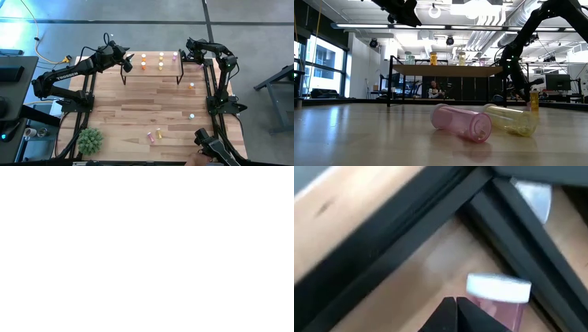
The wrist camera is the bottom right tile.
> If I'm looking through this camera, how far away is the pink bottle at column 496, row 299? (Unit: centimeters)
10.9 cm.
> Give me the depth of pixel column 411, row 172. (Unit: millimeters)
111 mm, roughly.
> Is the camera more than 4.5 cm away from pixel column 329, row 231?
Yes
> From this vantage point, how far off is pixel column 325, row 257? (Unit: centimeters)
I'd say 8.4 cm.
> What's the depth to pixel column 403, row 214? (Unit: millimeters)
Roughly 91 mm from the viewpoint.
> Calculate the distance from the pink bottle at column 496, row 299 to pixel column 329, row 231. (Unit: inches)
Close to 2.9 in.
